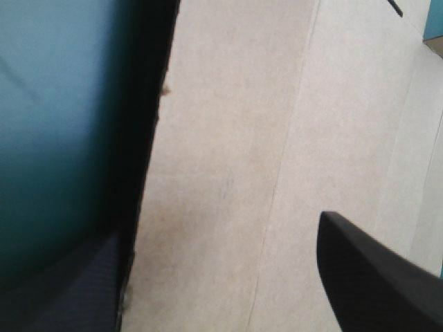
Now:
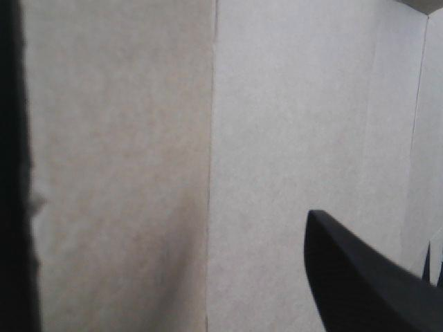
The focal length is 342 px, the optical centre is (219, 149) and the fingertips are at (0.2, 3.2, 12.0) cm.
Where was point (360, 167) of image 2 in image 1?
[382, 186]
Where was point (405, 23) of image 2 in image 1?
[436, 71]
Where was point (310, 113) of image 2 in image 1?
[354, 128]
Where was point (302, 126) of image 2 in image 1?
[348, 136]
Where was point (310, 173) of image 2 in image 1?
[346, 179]
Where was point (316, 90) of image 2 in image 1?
[362, 110]
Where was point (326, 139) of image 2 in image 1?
[362, 153]
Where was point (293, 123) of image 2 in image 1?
[342, 132]
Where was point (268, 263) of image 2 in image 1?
[305, 245]
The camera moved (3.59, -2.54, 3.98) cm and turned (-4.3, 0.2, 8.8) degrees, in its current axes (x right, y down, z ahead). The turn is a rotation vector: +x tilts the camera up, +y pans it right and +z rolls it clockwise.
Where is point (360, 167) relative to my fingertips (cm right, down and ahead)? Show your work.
In image 1: (382, 186)
Lens distortion: small
Without the rotation = (382, 186) rotated by (4.3, -0.2, -8.8) degrees = (382, 135)
Disparity in y = 135 - 167 = -32 px
Pixels from centre = 135 - 149 = -14 px
Depth = (focal length × move down - pixels from centre × move ahead) / disparity = (342 × (-2.54) - (-14) × 3.98) / (-32) = (-868.68 - (-55.72)) / (-32) = -812.96 / (-32) = 25.4 cm
Right of the camera = (x - centre x) × depth / focal length = (360 - 219) × 25.4 / 342 = 10.5 cm
Down from the camera = (y - centre y) × depth / focal length = (167 - 149) × 25.4 / 342 = 1.3 cm
Offset = (right, down, depth) - fingertips = (10.5, 1.3, 25.4) - (0.2, 3.2, 12.0) = (10.3, -1.9, 13.4) cm
Between the fingers? no
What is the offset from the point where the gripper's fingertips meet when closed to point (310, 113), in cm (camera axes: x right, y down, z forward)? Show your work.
In image 1: (354, 128)
Lens distortion: small
Without the rotation = (354, 128) rotated by (4.3, -0.2, -8.8) degrees = (347, 82)
Disparity in x = 347 - 310 = 37 px
Pixels from centre = 347 - 219 = 128 px
Depth = (focal length × move right - pixels from centre × move ahead) / disparity = (342 × 3.59 - 128 × 3.98) / 37 = (1227.78 - 509.44) / 37 = 718.34 / 37 = 19.4 cm
Right of the camera = (x - centre x) × depth / focal length = (310 - 219) × 19.4 / 342 = 5.2 cm
Down from the camera = (y - centre y) × depth / focal length = (113 - 149) × 19.4 / 342 = -2.0 cm
Offset = (right, down, depth) - fingertips = (5.2, -2.0, 19.4) - (0.2, 3.2, 12.0) = (5.0, -5.2, 7.4) cm
Between the fingers? no
